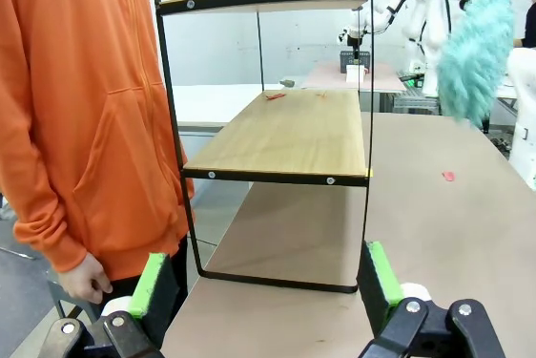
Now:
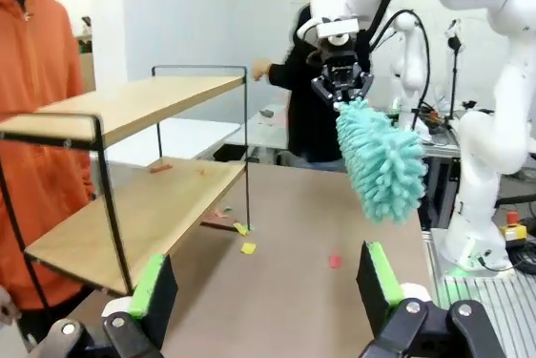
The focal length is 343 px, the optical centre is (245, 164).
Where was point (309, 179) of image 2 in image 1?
[382, 120]
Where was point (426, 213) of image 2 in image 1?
hidden
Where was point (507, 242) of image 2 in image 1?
out of view
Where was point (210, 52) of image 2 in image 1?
[221, 28]
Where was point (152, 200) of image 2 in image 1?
[298, 116]
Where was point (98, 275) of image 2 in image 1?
[311, 171]
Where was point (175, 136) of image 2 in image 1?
[222, 97]
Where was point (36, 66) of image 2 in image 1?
out of view
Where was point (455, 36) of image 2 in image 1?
out of view
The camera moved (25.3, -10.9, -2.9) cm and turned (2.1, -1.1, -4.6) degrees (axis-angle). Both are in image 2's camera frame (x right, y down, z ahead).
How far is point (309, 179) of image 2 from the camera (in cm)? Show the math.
Same point in image 1: (382, 120)
Lens distortion: too large to triangulate
Depth ≈ 100.7 cm
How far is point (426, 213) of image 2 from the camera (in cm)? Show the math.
Same point in image 1: hidden, so can't triangulate
Depth ≈ 206.4 cm
